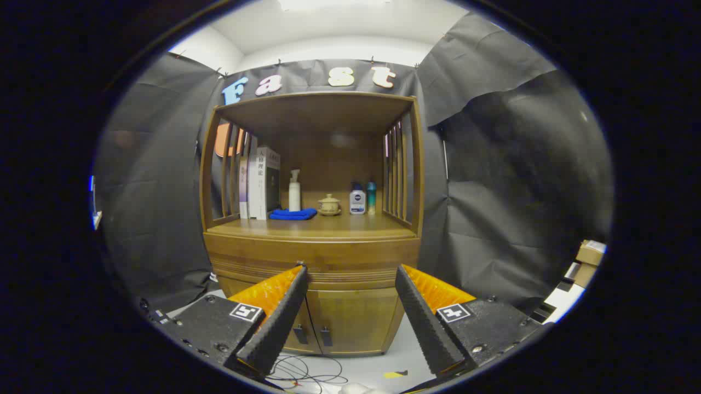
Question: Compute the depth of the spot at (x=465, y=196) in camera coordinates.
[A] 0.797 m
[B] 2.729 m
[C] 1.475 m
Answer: [A] 0.797 m

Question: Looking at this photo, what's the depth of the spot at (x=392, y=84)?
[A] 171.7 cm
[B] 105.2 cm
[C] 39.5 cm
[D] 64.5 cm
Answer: [B] 105.2 cm

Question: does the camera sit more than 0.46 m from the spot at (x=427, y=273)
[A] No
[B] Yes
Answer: [B] Yes

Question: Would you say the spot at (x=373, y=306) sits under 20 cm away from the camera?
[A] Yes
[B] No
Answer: [B] No

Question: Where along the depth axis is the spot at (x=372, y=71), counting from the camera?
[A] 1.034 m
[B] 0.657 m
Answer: [A] 1.034 m

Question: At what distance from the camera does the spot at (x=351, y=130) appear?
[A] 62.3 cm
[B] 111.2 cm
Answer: [A] 62.3 cm

